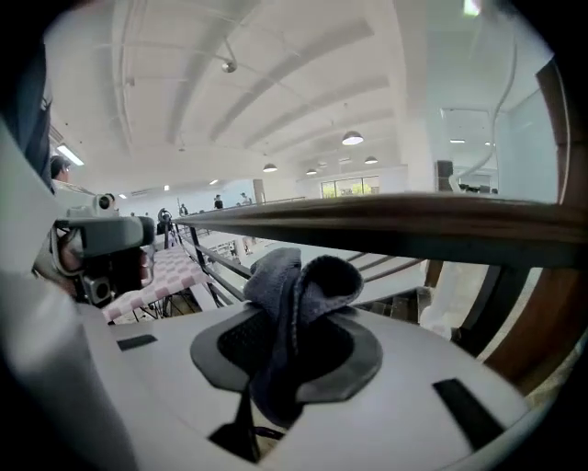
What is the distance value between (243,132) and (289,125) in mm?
1589

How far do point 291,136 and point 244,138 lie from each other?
1.722m

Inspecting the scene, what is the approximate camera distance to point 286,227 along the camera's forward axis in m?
0.227

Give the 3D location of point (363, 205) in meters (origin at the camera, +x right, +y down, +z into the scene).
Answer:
(0.081, -0.032, 0.150)

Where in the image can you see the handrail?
[441, 225]

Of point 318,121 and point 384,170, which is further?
point 384,170

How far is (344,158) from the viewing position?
5.546m

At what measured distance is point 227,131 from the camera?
3.662 meters

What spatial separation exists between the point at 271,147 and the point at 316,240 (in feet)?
19.995

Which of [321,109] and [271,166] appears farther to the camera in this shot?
[271,166]

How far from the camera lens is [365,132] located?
13.786ft

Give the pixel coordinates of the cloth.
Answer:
(296, 287)

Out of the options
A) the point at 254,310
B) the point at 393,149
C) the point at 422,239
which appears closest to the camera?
the point at 254,310

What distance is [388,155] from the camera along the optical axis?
4796 mm

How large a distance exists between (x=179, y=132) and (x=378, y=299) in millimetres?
6016

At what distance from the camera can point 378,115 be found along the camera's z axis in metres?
3.123

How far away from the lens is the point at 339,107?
9.813 ft

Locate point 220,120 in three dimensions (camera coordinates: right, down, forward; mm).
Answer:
(-2153, -3285, 3121)

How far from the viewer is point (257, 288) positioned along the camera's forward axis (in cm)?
9.4
